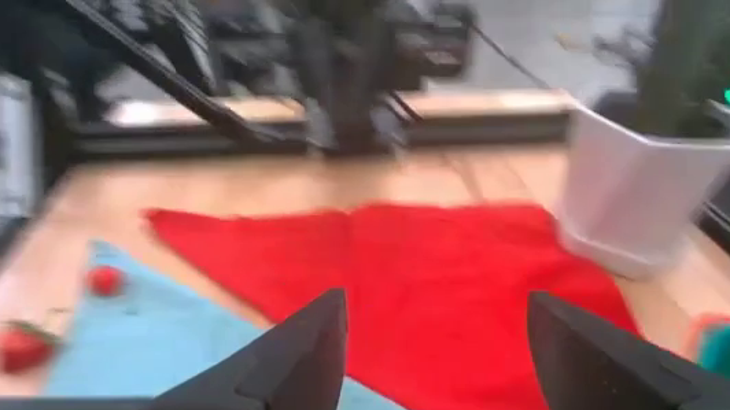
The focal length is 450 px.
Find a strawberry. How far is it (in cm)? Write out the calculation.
Location: (28, 344)
Edges: (27, 322), (27, 368)
Apparent size = 368 - 322 = 46 px
Physical size ≈ 3.3 cm
Distance from the camera = focal length × physical size / apparent size = 450 × 3.3 / 46 = 32.3 cm
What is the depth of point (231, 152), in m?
0.57
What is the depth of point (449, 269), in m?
0.42
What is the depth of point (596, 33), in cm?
400.8
